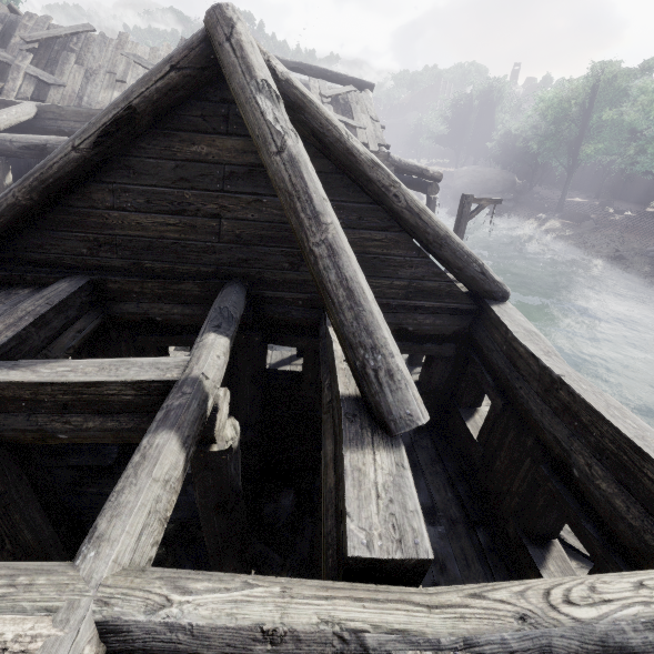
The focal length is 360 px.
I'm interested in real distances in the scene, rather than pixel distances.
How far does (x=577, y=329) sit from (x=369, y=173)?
18.0 metres

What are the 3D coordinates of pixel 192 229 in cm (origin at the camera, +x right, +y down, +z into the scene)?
(-196, -142, 512)

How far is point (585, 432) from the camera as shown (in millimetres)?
3695

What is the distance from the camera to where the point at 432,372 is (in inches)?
266

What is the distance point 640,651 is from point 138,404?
3764 mm

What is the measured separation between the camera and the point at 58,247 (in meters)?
5.14

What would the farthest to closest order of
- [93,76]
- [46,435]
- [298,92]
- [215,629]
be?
[93,76] > [298,92] > [46,435] > [215,629]

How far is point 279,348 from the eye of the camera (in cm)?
1318

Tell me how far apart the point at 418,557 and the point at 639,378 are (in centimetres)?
1728

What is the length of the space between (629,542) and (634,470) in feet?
1.98

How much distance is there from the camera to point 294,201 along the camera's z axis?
3274 mm

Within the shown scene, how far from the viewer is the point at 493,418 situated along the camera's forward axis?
5.53 metres

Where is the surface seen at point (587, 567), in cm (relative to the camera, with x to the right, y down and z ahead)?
(377, 349, 526)

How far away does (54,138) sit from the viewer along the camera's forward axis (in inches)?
359

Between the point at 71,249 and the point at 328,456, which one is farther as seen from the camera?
the point at 71,249

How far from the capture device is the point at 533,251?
1116 inches

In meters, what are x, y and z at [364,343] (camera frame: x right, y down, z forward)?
(0.31, 0.14, 2.98)

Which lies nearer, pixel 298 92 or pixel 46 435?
pixel 46 435

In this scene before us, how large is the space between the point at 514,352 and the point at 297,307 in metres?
3.26

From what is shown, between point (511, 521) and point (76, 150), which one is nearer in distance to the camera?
point (76, 150)

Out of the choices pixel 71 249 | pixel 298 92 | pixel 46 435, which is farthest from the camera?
pixel 71 249

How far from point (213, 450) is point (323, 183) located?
3676 millimetres

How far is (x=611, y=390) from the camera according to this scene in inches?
544
